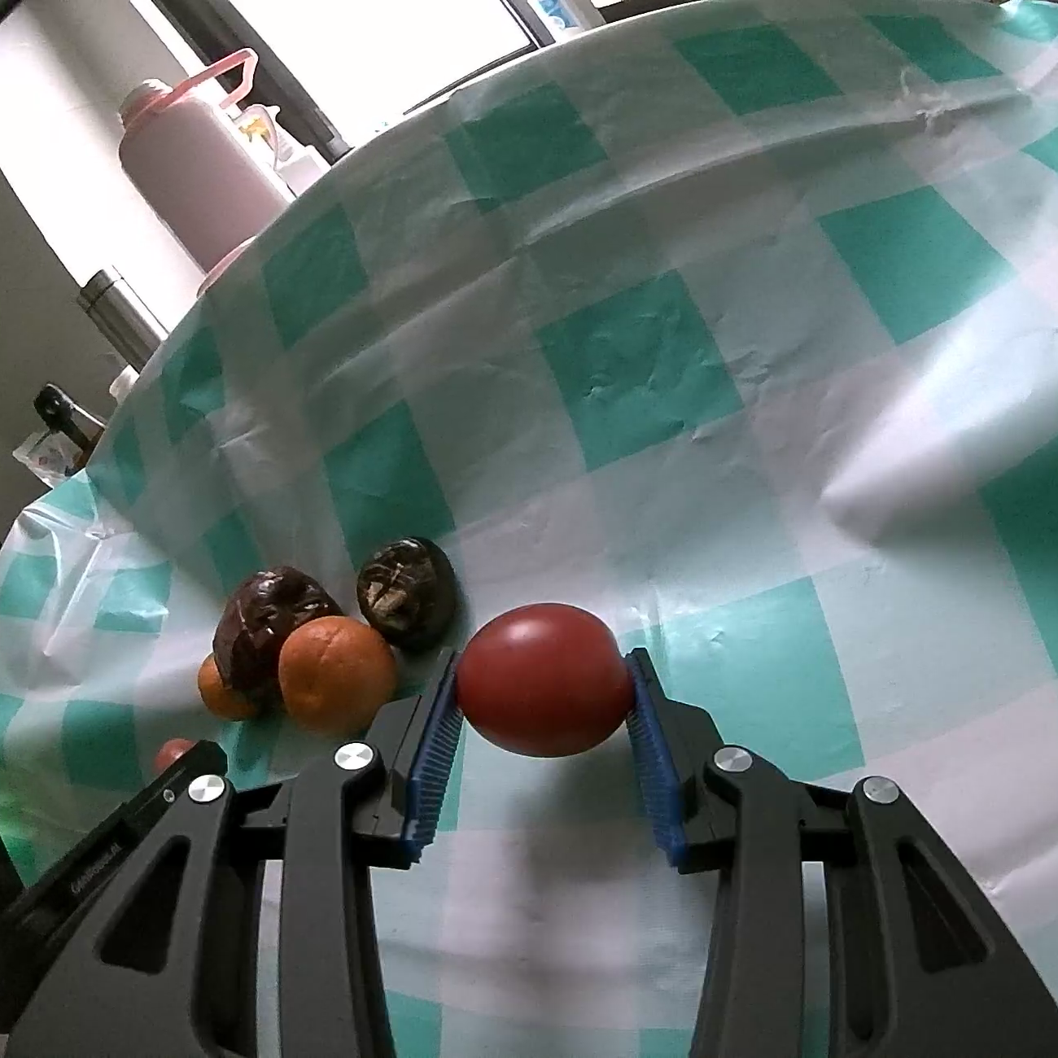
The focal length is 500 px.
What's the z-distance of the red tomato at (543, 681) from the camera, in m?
approx. 0.100 m

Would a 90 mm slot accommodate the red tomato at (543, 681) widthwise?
yes

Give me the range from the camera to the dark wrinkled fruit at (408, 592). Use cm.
approx. 17.4 cm

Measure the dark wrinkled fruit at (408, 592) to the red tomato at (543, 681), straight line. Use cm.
approx. 8.8 cm

